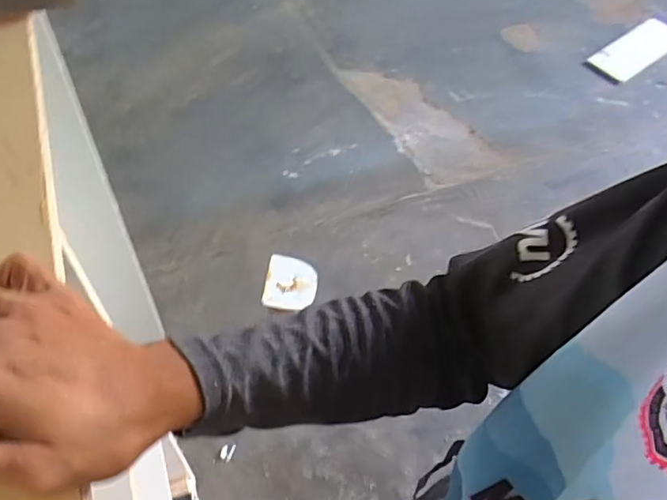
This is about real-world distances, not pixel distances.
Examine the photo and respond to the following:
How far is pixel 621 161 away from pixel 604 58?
20.47 inches

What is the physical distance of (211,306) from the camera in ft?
5.356

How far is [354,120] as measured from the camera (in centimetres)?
207.5

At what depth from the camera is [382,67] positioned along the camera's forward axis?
2.262m

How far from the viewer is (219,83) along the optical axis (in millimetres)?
2056

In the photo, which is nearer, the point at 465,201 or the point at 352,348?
the point at 352,348

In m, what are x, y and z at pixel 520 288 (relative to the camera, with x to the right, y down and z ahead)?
(0.117, 0.025, 0.356)

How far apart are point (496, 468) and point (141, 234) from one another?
1.424 metres

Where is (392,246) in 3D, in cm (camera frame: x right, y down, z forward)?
(18.4, -1.1, 177.8)

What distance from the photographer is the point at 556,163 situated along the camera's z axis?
199.5cm

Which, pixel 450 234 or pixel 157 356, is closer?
pixel 157 356

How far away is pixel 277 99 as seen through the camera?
2080 millimetres

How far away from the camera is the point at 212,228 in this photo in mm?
1729

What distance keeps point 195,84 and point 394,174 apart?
80.9cm

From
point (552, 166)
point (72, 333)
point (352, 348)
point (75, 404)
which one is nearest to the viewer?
point (75, 404)

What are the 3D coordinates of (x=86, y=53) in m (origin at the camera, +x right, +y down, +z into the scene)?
(-0.848, -0.674, 1.862)

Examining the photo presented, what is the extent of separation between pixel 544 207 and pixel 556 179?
12.5cm

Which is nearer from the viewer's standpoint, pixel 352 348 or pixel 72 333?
pixel 72 333

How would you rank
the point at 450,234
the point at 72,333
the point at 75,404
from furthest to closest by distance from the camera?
the point at 450,234 → the point at 72,333 → the point at 75,404

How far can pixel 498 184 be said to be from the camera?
193.9 centimetres

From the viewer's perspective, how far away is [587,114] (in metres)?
2.136

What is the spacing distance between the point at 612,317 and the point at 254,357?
19.4 centimetres

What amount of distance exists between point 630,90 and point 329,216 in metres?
1.310
